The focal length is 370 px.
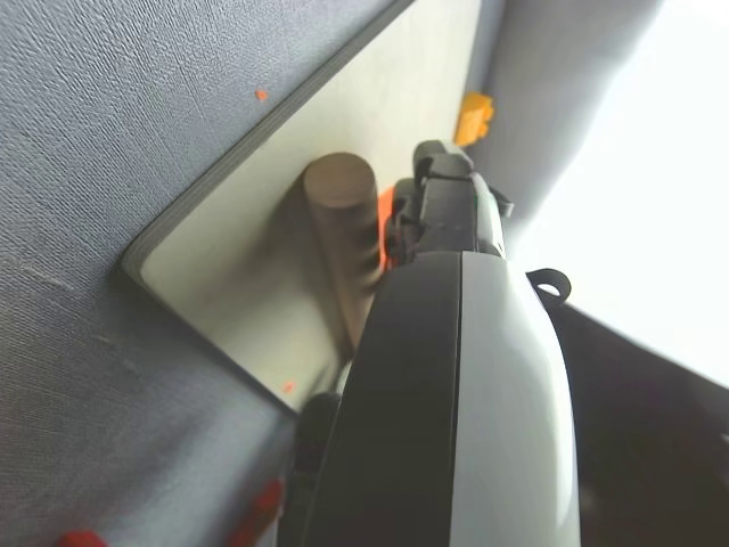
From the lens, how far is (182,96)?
0.276ft

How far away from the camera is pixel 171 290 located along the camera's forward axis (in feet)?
0.332

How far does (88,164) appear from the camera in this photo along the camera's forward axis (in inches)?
2.87

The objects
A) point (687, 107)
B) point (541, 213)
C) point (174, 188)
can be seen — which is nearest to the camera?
point (174, 188)

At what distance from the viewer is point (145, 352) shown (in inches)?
4.43

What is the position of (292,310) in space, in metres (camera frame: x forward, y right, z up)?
(0.175, -0.048, -0.011)

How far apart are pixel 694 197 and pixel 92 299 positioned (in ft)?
1.464

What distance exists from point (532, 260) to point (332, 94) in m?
0.444

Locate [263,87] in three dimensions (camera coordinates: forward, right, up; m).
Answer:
(0.104, -0.037, 0.057)

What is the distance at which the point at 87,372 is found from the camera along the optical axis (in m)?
0.097

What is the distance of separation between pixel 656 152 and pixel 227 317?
0.373 m

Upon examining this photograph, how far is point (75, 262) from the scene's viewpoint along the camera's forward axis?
8.0cm

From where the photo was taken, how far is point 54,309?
81 mm

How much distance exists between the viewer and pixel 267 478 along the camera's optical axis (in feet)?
1.008

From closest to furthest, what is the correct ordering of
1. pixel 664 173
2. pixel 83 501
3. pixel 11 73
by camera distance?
pixel 11 73, pixel 83 501, pixel 664 173

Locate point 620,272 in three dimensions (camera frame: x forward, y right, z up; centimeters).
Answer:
(46.1, 28.6, 1.8)

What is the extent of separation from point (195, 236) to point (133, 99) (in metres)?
0.036

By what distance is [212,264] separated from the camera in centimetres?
11.2

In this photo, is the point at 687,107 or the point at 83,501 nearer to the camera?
the point at 83,501

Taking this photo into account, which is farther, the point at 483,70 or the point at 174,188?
the point at 483,70

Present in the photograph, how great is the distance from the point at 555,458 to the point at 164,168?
10.3cm

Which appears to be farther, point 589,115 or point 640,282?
point 640,282

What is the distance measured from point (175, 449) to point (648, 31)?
0.373 metres
